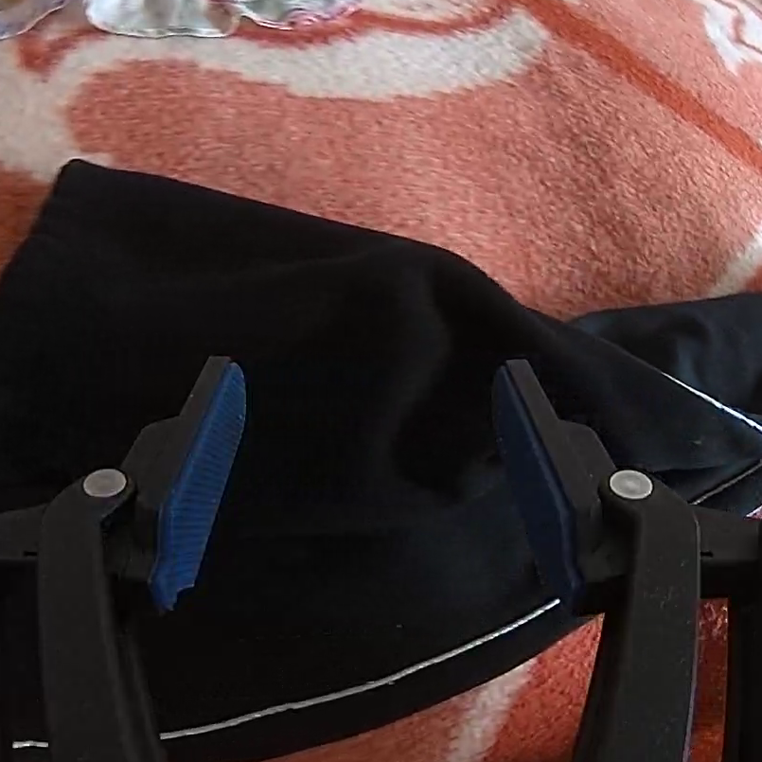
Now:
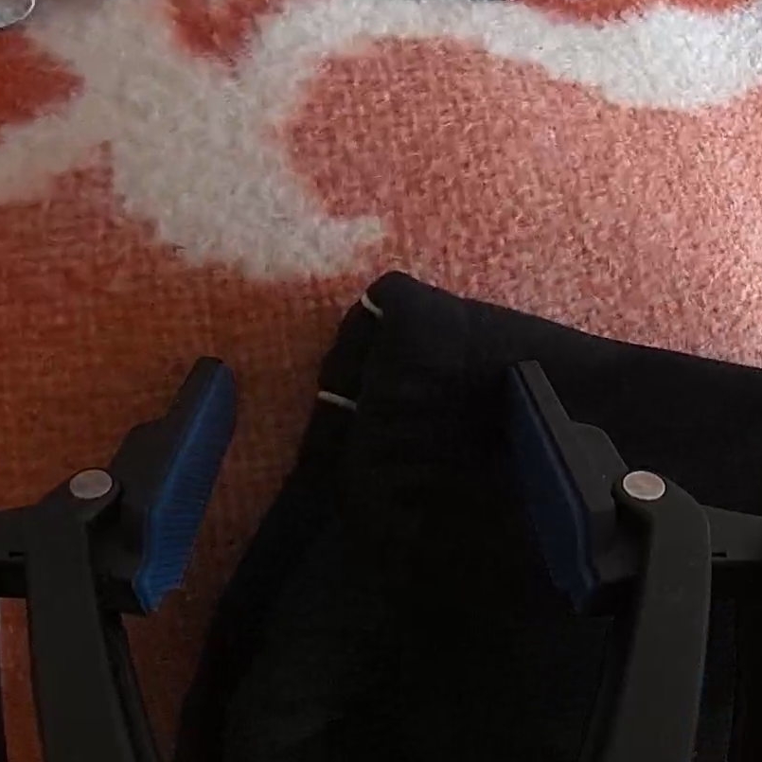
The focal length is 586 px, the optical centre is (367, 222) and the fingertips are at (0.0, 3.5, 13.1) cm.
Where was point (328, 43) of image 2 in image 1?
[98, 64]
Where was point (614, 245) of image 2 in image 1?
[266, 175]
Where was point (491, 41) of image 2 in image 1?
[203, 59]
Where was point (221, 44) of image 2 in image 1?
[40, 65]
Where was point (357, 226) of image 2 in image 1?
[95, 157]
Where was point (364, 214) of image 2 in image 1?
[100, 151]
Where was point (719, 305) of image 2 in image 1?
[365, 221]
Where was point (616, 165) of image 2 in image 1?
[283, 129]
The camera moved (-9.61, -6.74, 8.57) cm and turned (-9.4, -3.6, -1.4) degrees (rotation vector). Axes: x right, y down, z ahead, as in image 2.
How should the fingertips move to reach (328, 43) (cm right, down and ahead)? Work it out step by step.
Match in image 1: (98, 64)
Lens distortion: too large to triangulate
Depth by eye: about 14.9 cm
Right of the camera = (x - centre x) * depth / focal length = (328 - 367) * 14.9 / 586 = -1.0 cm
Down from the camera = (y - centre y) * depth / focal length = (43 - 222) * 14.9 / 586 = -4.6 cm
Offset = (right, down, depth) - fingertips = (-1.0, -4.6, 14.9) - (0.0, 3.5, 13.1) = (-1.0, -8.1, 1.8) cm
Between the fingers? no
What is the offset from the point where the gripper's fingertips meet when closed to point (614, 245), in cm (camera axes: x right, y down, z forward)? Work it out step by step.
Match in image 1: (266, 175)
Lens distortion: significant, but it mostly cancels in the depth
With the camera's turn undone = (266, 175) rotated by (9.4, 3.6, 1.4) degrees = (304, 75)
Shift in x = 304 - 614 = -310 px
Pixels from centre = 304 - 367 = -63 px
Depth = (focal length * move right - pixels from centre * move ahead) / shift = (586 * (-9.61) - (-63) * 8.57) / (-310) = (-5631.46 - (-539.91)) / (-310) = -5091.55 / (-310) = 16.4 cm
Right of the camera: about 7.4 cm
Down from the camera: about 0.7 cm
Offset = (right, down, depth) - fingertips = (7.4, 0.7, 16.4) - (0.0, 3.5, 13.1) = (7.4, -2.8, 3.3) cm
Between the fingers? no
